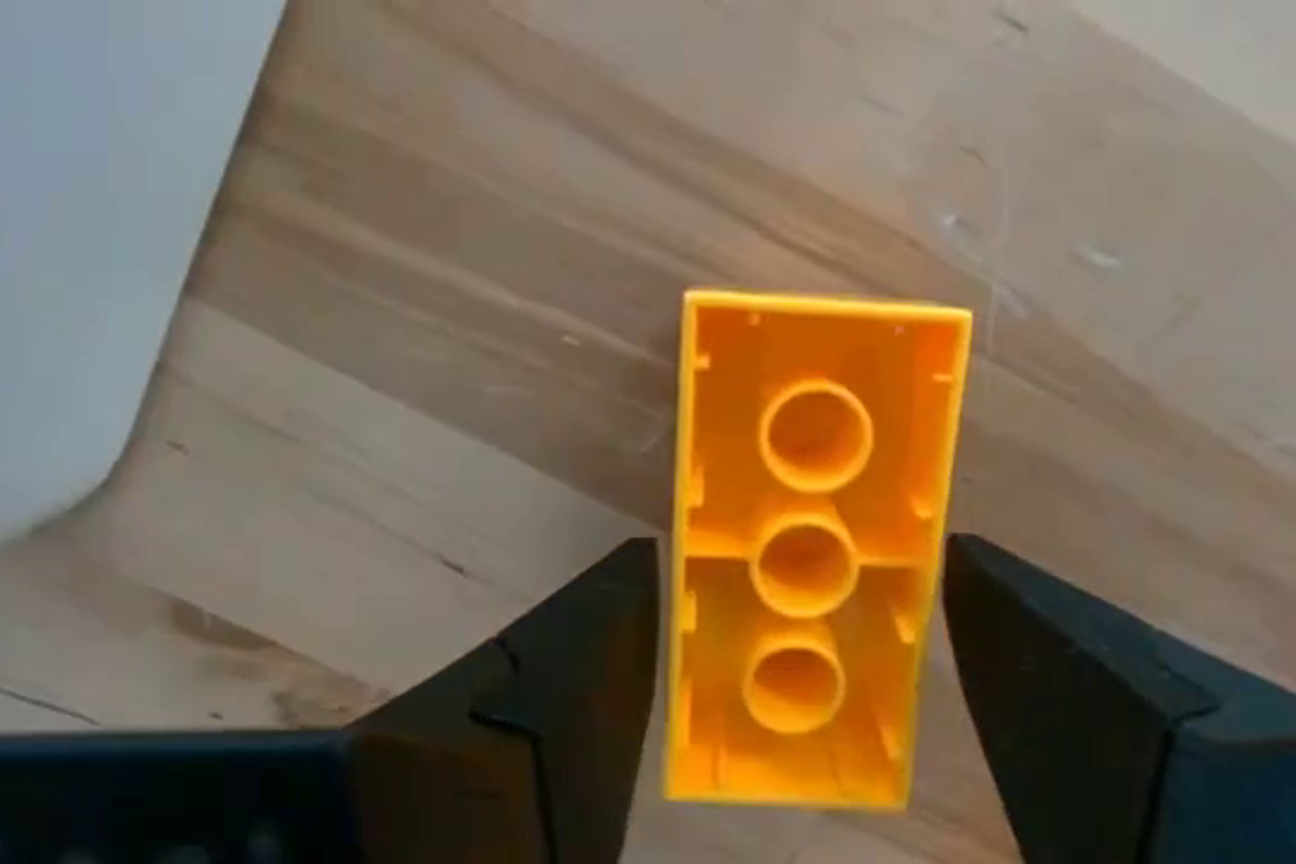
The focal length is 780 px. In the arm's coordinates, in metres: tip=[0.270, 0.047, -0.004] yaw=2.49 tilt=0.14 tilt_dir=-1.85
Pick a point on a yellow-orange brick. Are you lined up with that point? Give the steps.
Yellow-orange brick: pixel (812, 519)
Going straight down, the gripper lands at: (807, 566)
Error right in the picture ≈ 0.000 m
Error up in the picture ≈ 0.013 m
Picture right, in the arm's axes = (cos(yaw), sin(yaw)) = (cos(2.49), sin(2.49)) = (-0.795, 0.606)
Picture up, in the arm's axes = (-sin(yaw), cos(yaw)) = (-0.606, -0.795)
Move = error right * picture right + error up * picture up = 0.000 * (-0.795, 0.606) + 0.013 * (-0.606, -0.795) = (-0.008, -0.010) m
Goal = tip + move = (0.270, 0.047) + (-0.008, -0.010) = (0.262, 0.037) m
Length of the move = sqrt((-0.008)^2 + (-0.010)^2) = 0.013 m
Lined up (within 0.02 m)? 0.013 < 0.02, so yes
